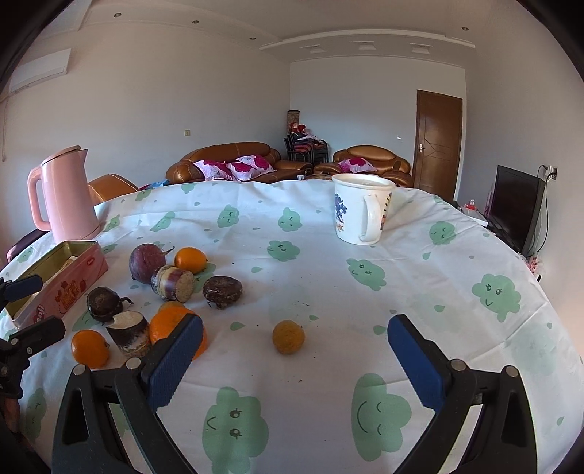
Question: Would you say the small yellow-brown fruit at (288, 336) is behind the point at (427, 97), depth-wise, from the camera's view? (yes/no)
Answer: no

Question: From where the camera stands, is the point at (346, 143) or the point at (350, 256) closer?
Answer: the point at (350, 256)

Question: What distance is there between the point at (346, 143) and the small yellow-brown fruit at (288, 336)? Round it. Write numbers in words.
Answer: four hundred forty-one centimetres

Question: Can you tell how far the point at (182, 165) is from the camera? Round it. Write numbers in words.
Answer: two hundred twenty-nine centimetres

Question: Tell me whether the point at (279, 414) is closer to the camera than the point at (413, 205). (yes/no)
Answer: yes

